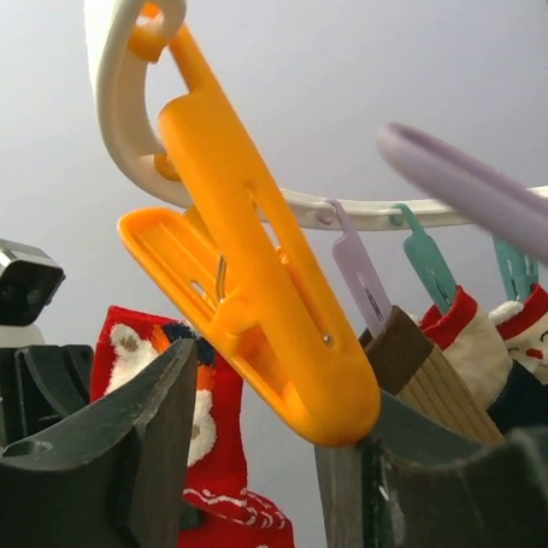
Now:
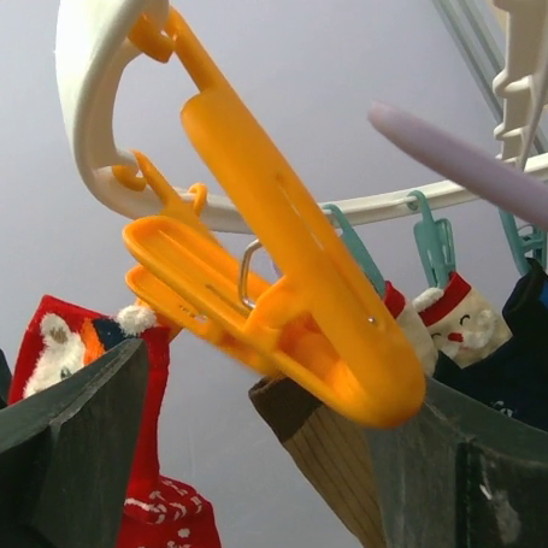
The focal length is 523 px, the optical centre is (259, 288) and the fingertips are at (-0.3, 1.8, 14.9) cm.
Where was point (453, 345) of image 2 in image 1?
[532, 361]
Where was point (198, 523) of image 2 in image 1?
[277, 540]
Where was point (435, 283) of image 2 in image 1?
[514, 295]
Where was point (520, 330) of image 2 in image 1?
out of view
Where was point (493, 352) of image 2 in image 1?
out of view
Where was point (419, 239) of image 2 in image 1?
[499, 247]
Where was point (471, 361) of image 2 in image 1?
out of view
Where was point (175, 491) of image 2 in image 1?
[258, 504]
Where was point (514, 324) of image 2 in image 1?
out of view
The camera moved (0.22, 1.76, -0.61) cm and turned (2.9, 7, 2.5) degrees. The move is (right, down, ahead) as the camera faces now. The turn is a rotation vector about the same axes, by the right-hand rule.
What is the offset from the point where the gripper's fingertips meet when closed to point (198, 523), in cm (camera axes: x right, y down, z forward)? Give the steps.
Match in image 1: (277, 540)
Lens distortion: small
With the camera's turn undone = (277, 540) rotated by (-2.9, -7, -2.5) degrees = (225, 574)
Disparity in y = 574 - 523 = 51 px
Pixels from centre = 574 - 288 = 286 px
Depth = (focal length · move down - pixels from centre · move ahead) / disparity = (523 · 1.76 - 286 · (-0.61)) / 51 = (920.48 - (-174.46)) / 51 = 1094.94 / 51 = 21.5 cm
Right of the camera = (x - centre x) · depth / focal length = (198 - 259) · 21.5 / 523 = -2.5 cm
Down from the camera = (y - centre y) · depth / focal length = (523 - 288) · 21.5 / 523 = 9.7 cm
Offset = (right, down, depth) - fingertips = (-2.5, 9.7, 21.5) - (-0.3, 1.8, 14.9) = (-2.2, 7.9, 6.6) cm
Between the fingers? no
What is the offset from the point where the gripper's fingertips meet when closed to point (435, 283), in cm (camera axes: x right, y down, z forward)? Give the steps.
Match in image 1: (514, 295)
Lens distortion: small
With the camera's turn undone = (514, 295) rotated by (-2.9, -7, -2.5) degrees = (440, 311)
Disparity in y = 311 - 283 = 28 px
Pixels from centre = 311 - 288 = 23 px
Depth = (focal length · move down - pixels from centre · move ahead) / disparity = (523 · 1.76 - 23 · (-0.61)) / 28 = (920.48 - (-14.03)) / 28 = 934.51 / 28 = 33.4 cm
Right of the camera = (x - centre x) · depth / focal length = (435 - 259) · 33.4 / 523 = 11.2 cm
Down from the camera = (y - centre y) · depth / focal length = (283 - 288) · 33.4 / 523 = -0.3 cm
Offset = (right, down, depth) - fingertips = (11.2, -0.3, 33.4) - (-0.3, 1.8, 14.9) = (11.5, -2.1, 18.5) cm
Between the fingers? no
